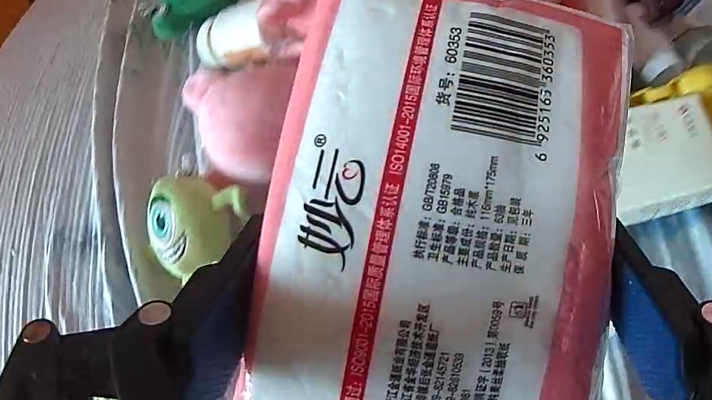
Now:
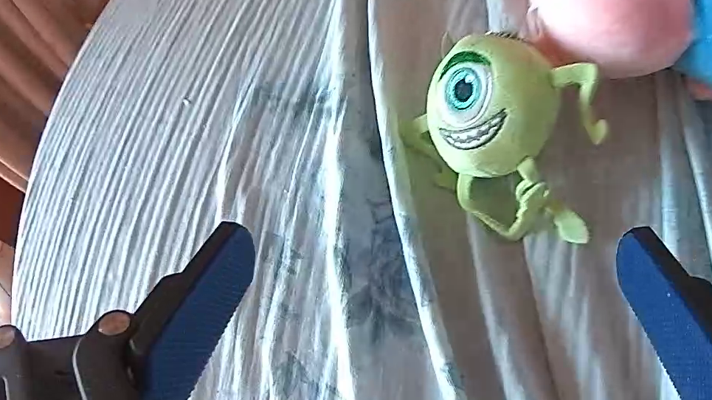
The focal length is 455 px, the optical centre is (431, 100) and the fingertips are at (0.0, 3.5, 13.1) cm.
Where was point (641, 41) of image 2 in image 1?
[265, 163]
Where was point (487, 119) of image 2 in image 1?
[176, 241]
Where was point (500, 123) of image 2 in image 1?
[184, 242]
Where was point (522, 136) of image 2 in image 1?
[202, 247]
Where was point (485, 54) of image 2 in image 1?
[167, 193]
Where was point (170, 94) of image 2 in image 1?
[2, 246]
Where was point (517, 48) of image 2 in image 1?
[189, 184]
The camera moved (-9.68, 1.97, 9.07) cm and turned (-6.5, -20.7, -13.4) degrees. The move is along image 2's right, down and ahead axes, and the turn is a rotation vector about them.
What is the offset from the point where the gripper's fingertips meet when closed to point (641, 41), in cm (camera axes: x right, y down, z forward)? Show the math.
In image 1: (265, 163)
Lens distortion: too large to triangulate
Estimated depth ≈ 18.2 cm
Right of the camera ≈ 9.2 cm
Down from the camera ≈ -2.6 cm
From the fingertips = (right, down, depth) - fingertips = (9.2, -2.6, 18.2) - (0.0, 3.5, 13.1) = (9.2, -6.1, 5.1) cm
Would closing now pinch that exact spot? no
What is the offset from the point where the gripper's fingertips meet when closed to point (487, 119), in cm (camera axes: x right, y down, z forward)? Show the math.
In image 1: (176, 241)
Lens distortion: too large to triangulate
Estimated depth ≈ 19.4 cm
Right of the camera = (x - centre x) · depth / focal length = (487 - 431) · 19.4 / 455 = 2.4 cm
Down from the camera = (y - centre y) · depth / focal length = (119 - 100) · 19.4 / 455 = 0.8 cm
From the fingertips = (right, down, depth) - fingertips = (2.4, 0.8, 19.4) - (0.0, 3.5, 13.1) = (2.4, -2.7, 6.3) cm
Would closing now pinch that exact spot? no
